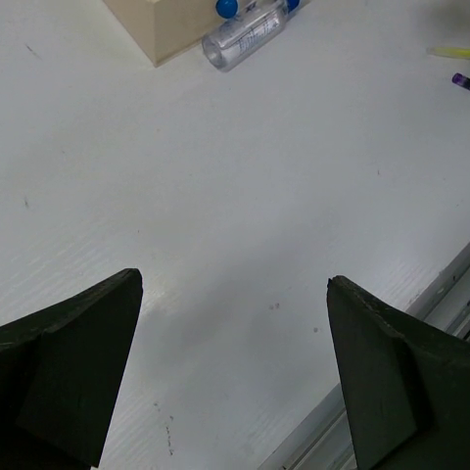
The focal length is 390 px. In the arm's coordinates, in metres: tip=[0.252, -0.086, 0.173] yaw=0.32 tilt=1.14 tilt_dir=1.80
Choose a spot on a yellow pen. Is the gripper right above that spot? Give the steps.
Yellow pen: pixel (457, 53)
Going straight down, the gripper lands at: (200, 309)
Offset right in the image: about 0.267 m
Offset up in the image: about 0.282 m
Image right, in the arm's axes = (cos(yaw), sin(yaw)) = (cos(0.32), sin(0.32)) = (0.949, 0.315)
Image up, in the arm's axes = (-sin(yaw), cos(yaw)) = (-0.315, 0.949)
Move = offset right * image right + offset up * image up = 0.267 * (0.949, 0.315) + 0.282 * (-0.315, 0.949) = (0.165, 0.352) m
Goal = tip + move = (0.252, -0.086) + (0.165, 0.352) = (0.417, 0.266) m
Distance to move = sqrt(0.165^2 + 0.352^2) = 0.389 m
Lined up (within 0.02 m)? 0.389 >= 0.02, so no
